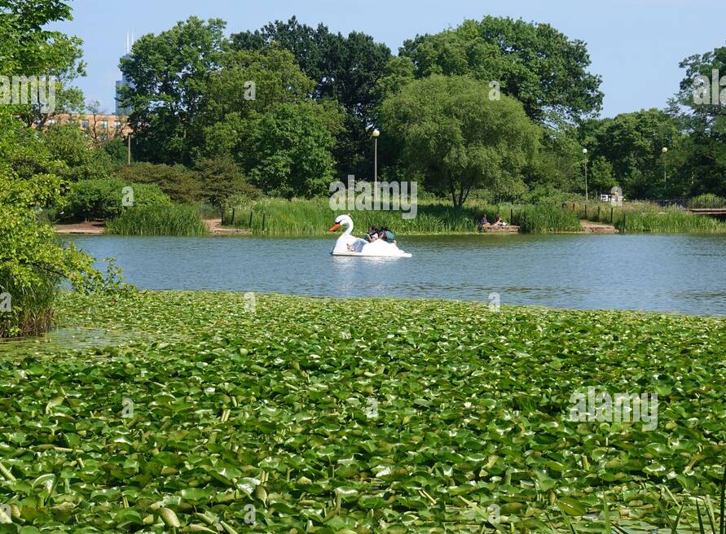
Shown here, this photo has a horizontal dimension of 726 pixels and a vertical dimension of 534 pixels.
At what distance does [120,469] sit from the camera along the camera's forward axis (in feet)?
21.5

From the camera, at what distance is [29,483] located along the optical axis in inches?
246

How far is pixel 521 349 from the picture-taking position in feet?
38.1

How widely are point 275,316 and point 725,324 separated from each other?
7054 mm

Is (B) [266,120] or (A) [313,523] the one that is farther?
(B) [266,120]

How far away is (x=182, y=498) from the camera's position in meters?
5.98

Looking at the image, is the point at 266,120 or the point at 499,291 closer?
the point at 499,291

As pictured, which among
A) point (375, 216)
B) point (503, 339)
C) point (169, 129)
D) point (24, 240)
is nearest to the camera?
point (24, 240)

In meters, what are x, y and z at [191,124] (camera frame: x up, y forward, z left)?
(11.65, 78.12, 14.00)

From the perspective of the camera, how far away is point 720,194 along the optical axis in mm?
68036

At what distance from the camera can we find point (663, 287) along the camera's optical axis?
78.8 ft

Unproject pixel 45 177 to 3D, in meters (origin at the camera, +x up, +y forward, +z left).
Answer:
(1.05, 11.19, 3.69)

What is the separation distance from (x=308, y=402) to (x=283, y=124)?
56.7 meters

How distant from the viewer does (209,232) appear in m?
48.6

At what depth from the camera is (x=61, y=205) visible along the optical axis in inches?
507

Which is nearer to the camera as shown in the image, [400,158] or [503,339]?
[503,339]

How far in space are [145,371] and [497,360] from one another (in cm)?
389

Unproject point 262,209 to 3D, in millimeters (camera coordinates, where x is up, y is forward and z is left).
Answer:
(3052, 50986, 5314)

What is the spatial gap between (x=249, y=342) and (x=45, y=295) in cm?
339

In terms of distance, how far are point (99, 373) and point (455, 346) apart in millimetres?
4383

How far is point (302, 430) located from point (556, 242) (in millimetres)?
38133

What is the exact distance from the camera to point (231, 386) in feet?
30.7

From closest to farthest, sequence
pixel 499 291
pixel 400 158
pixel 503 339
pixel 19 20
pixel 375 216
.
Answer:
pixel 503 339 → pixel 19 20 → pixel 499 291 → pixel 375 216 → pixel 400 158
